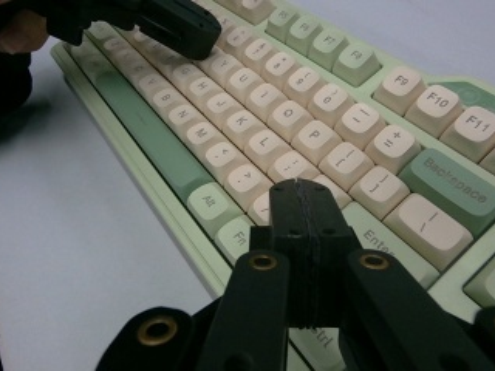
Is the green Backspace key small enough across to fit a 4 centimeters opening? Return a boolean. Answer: True
